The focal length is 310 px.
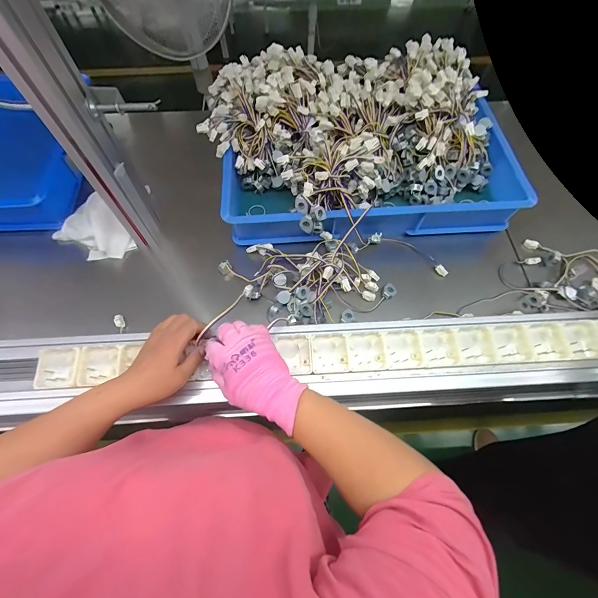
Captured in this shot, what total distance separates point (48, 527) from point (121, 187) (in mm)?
504

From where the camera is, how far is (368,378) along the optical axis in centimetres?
42.4

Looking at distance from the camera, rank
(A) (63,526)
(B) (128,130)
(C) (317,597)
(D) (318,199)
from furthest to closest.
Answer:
(B) (128,130) > (D) (318,199) > (A) (63,526) > (C) (317,597)

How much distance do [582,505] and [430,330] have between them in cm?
41.7

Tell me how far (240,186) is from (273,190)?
74 mm

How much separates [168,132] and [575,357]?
107.1cm

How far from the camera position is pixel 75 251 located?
671 mm

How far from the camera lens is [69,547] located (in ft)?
0.637

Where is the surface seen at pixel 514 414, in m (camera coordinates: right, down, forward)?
(0.829, 0.445, 1.212)

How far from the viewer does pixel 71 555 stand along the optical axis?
0.190m

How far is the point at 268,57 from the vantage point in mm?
698

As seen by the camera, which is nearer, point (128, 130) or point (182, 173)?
point (128, 130)

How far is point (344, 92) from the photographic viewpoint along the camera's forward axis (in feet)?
2.100

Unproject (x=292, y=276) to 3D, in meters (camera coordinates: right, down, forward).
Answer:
(-0.013, -0.043, 0.610)

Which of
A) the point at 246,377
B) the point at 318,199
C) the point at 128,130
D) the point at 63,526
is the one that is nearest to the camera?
the point at 63,526

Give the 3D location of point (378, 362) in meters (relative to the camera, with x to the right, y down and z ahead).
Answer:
(0.109, 0.087, 0.429)

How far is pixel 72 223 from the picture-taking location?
67.3cm

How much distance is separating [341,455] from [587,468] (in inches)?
20.37

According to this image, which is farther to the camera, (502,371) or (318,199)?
(318,199)

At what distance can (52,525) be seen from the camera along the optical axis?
20.5 cm

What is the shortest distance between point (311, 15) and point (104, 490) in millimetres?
2342

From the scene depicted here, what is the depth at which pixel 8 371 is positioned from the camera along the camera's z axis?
16.88 inches

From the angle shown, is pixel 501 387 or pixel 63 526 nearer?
pixel 63 526
